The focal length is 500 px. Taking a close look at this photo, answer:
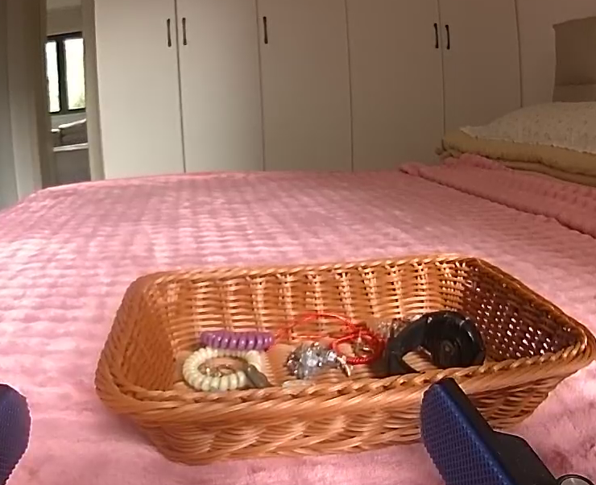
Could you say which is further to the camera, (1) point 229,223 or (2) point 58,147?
(2) point 58,147

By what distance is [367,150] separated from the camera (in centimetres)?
226.7

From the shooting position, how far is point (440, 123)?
2306mm

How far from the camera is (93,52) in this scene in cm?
192.9

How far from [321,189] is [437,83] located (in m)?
1.433

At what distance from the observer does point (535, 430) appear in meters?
0.272

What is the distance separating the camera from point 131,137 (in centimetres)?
202.4

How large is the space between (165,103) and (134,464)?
1981 millimetres

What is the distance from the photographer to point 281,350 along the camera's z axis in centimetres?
36.4

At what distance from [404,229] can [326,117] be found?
153.0 cm

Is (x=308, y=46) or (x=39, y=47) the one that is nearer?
(x=308, y=46)

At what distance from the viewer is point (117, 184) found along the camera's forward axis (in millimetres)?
1319

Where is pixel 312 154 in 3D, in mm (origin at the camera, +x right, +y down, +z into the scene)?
(71, -396, 2221)

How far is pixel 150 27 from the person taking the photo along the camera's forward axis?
1926mm

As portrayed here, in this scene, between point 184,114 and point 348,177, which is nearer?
point 348,177

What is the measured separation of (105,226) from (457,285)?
59.3 cm

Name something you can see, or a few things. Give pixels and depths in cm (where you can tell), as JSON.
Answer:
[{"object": "black watch", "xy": [436, 342], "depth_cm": 31.8}, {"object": "cream coil bracelet", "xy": [219, 371]}, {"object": "red string", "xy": [332, 330]}, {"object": "wicker basket", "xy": [308, 427]}]

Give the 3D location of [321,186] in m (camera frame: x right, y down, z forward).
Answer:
(0.059, -0.136, 1.206)
